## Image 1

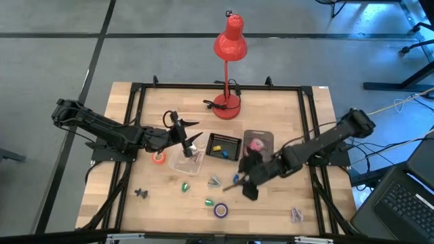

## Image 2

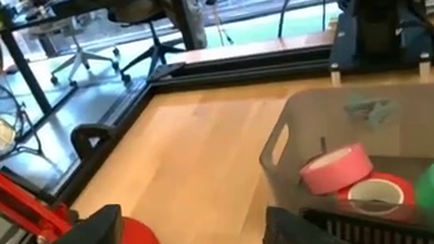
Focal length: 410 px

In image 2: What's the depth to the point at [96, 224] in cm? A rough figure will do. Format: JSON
{"result_cm": 9}

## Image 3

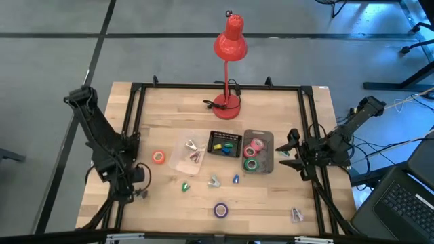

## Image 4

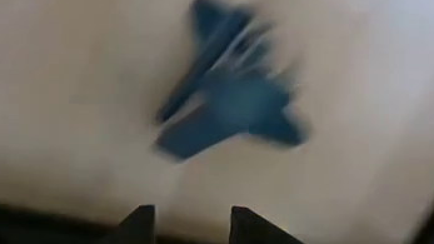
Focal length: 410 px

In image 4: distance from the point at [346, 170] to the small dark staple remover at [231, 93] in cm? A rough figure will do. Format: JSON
{"result_cm": 8}

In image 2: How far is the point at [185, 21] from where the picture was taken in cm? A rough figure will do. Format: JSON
{"result_cm": 237}

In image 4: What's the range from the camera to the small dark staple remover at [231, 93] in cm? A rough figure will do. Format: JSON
{"result_cm": 16}

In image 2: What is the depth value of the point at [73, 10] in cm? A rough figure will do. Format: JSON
{"result_cm": 211}

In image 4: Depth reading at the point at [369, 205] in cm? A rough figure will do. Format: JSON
{"result_cm": 21}

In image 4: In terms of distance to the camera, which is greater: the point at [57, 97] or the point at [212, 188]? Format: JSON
{"result": "point at [212, 188]"}

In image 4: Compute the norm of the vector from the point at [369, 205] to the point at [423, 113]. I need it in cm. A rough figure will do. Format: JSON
{"result_cm": 5}

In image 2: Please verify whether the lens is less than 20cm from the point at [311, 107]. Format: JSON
{"result": false}

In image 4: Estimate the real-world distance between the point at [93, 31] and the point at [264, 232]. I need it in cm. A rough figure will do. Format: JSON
{"result_cm": 9}

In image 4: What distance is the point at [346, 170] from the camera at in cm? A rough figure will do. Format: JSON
{"result_cm": 20}

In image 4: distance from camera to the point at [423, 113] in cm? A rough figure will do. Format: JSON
{"result_cm": 20}

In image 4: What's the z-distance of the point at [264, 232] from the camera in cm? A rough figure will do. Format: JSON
{"result_cm": 9}

